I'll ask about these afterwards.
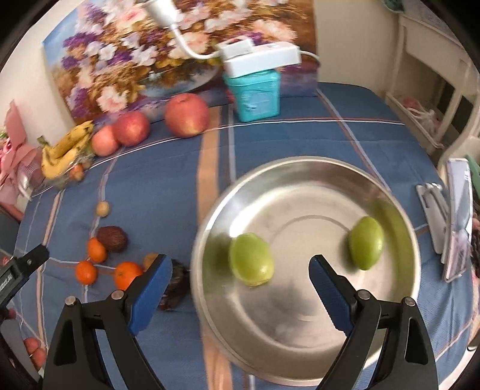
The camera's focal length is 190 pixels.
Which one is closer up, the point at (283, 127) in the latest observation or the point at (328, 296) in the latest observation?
the point at (328, 296) in the latest observation
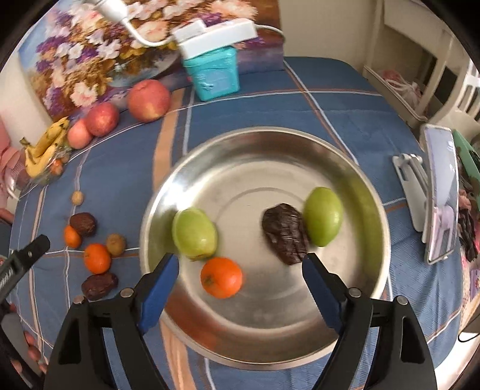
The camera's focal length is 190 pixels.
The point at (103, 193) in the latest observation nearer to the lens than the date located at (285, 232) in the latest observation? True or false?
false
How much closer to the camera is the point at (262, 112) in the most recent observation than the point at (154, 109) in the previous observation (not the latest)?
0.084 m
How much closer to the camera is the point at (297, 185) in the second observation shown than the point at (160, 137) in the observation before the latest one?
0.117 m
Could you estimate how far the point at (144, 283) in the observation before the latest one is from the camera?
0.076 m
